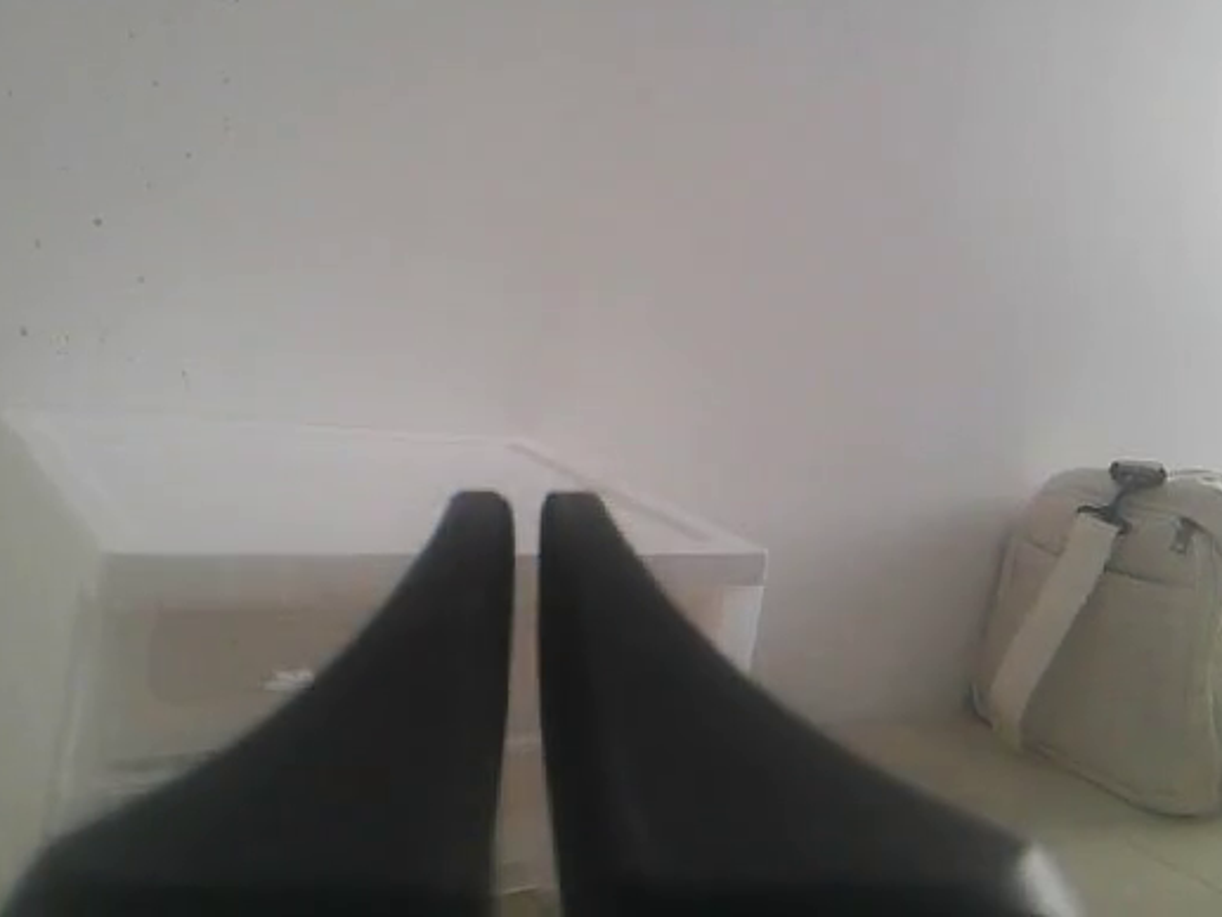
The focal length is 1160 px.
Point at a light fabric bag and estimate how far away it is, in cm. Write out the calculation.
Pixel: (1138, 662)
Endpoints: (1135, 464), (1135, 802)
Apparent size = 802 - 464 = 338 px
Real size ~ 27.4 cm
Depth = focal length * real size / apparent size = 1160 * 27.4 / 338 = 94.0 cm
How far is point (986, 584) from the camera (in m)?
1.093
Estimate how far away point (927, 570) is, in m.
1.047
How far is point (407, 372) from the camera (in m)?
0.756
